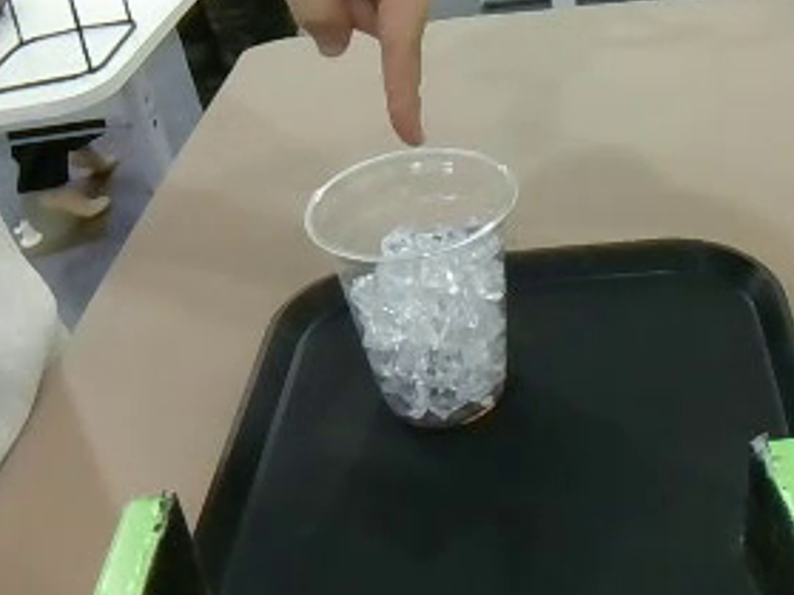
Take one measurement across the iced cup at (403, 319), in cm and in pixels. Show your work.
True size ≈ 12.3 cm
Opposite edges: (398, 412), (414, 148)
Size in the image = √((414 - 398)² + (412 - 148)²) = 264 px
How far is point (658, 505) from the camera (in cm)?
40.6
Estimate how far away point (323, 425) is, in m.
0.48
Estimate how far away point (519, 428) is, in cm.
46.0
